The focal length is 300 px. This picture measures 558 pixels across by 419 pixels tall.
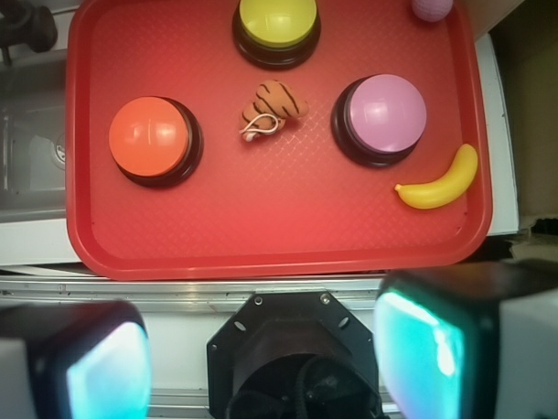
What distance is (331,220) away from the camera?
29.5 centimetres

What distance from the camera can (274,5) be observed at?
0.266 meters

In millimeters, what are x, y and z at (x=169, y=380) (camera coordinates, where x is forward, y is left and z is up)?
(275, 104, -163)

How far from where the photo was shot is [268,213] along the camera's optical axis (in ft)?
0.954

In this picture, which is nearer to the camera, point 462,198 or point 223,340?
point 223,340

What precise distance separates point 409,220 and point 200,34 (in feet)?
0.923

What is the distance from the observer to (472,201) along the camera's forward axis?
30.0cm

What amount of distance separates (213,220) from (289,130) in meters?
0.114

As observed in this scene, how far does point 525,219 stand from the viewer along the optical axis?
0.315m

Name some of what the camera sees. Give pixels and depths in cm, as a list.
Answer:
- red plastic tray [262,235]: 28.9 cm

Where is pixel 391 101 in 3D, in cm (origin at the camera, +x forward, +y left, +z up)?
(26.7, -9.9, 9.6)

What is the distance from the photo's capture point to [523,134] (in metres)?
0.318

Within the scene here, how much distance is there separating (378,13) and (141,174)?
293 mm

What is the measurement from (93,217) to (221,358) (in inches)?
7.08

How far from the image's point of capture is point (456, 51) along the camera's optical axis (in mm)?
312

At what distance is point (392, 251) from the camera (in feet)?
0.965
